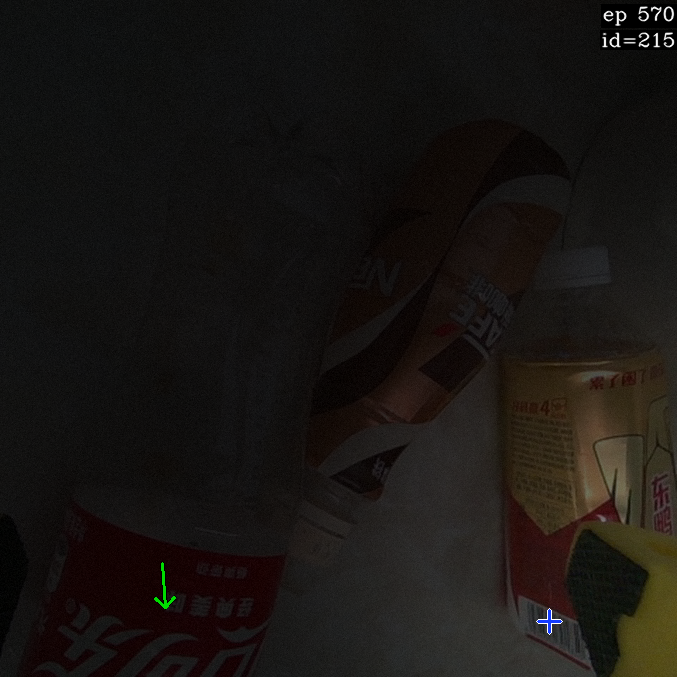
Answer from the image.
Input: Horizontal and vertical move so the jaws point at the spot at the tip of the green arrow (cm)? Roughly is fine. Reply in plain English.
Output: 3 cm left and 4 cm down to line up with the spot at the tip of the green arrow.
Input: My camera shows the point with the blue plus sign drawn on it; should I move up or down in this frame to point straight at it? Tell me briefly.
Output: I'd say down.
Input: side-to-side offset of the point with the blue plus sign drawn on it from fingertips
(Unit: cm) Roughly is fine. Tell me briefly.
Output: About 11 cm right.
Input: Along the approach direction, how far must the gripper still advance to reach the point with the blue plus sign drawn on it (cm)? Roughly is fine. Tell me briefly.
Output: 10 cm forward.
